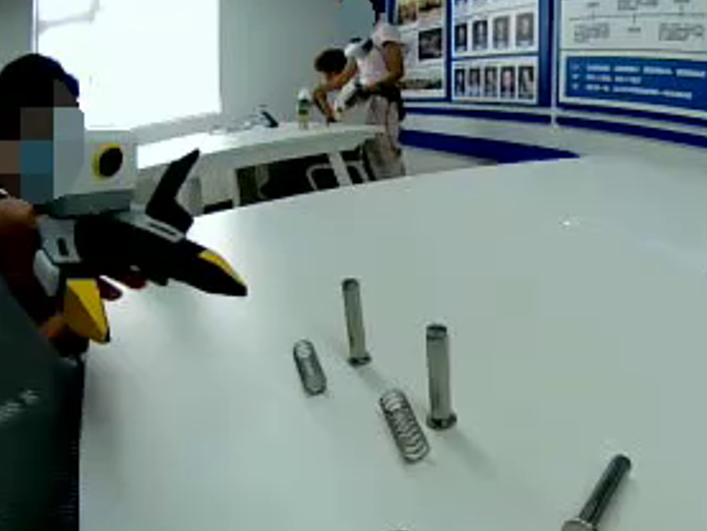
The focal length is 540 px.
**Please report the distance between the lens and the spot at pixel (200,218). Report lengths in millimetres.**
Approximately 889 millimetres.

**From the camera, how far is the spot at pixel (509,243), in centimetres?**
Estimated at 58.8 centimetres.

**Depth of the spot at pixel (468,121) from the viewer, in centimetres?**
It's 374.5 centimetres away.

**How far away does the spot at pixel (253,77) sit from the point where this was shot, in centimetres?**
441.7 centimetres from the camera.

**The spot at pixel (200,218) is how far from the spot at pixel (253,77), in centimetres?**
My estimate is 389.6 centimetres.

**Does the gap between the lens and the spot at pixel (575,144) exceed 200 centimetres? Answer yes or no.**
yes

